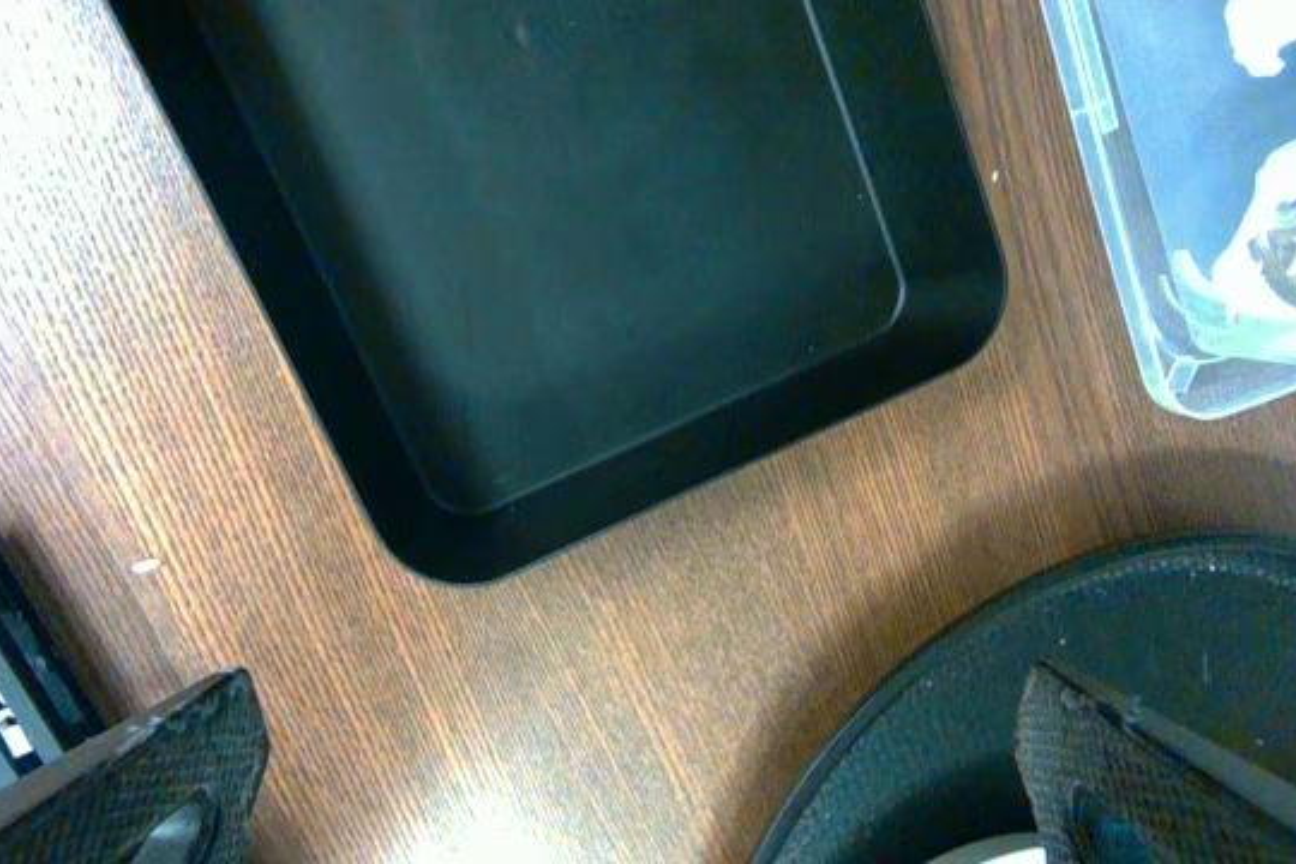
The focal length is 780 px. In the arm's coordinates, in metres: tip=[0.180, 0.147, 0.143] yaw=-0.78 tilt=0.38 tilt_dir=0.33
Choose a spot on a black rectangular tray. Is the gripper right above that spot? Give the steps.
Black rectangular tray: pixel (606, 217)
Spot straight below the gripper: (564, 489)
Offset right in the image ≈ 0.013 m
Offset up in the image ≈ 0.083 m
Image right, in the arm's axes = (cos(yaw), sin(yaw)) = (cos(-0.78), sin(-0.78)) = (0.711, -0.703)
Image up, in the arm's axes = (-sin(yaw), cos(yaw)) = (0.703, 0.711)
Move = offset right * image right + offset up * image up = 0.013 * (0.711, -0.703) + 0.083 * (0.703, 0.711) = (0.068, 0.050) m
Goal = tip + move = (0.180, 0.147) + (0.068, 0.050) = (0.248, 0.197) m
Distance to move = sqrt(0.068^2 + 0.050^2) = 0.084 m
Lined up (within 0.02 m)? 0.084 >= 0.02, so no
